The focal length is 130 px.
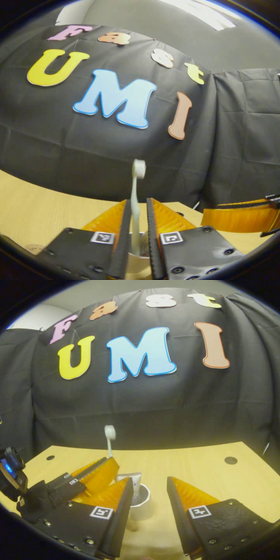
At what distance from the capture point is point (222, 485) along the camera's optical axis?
0.238 m

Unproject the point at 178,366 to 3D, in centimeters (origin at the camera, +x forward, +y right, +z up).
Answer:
(50.7, 16.7, 28.1)

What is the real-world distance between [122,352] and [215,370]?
1.564 ft

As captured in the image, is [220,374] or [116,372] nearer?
[220,374]

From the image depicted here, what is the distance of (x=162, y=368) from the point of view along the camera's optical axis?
0.526 meters

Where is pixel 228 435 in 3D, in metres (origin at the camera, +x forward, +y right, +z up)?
(0.526, 0.456, -0.086)

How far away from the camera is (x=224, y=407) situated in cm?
50.2

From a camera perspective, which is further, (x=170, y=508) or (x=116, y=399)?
(x=116, y=399)

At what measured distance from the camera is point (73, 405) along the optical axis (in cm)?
68.7

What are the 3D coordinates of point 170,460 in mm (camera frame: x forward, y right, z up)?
(420, 107, -167)

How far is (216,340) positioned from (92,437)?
2.994 feet

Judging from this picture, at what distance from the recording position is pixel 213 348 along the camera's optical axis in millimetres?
433

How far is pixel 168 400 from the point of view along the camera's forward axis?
0.556 m

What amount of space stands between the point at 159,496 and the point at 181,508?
0.791 feet

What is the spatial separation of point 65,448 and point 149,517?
0.591 metres

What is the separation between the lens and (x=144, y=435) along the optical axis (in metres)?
0.621

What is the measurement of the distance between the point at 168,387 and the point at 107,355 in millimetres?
392

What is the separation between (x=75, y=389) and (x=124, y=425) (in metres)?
0.389

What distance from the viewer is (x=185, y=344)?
18.37 inches

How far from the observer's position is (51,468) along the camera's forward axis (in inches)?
15.51
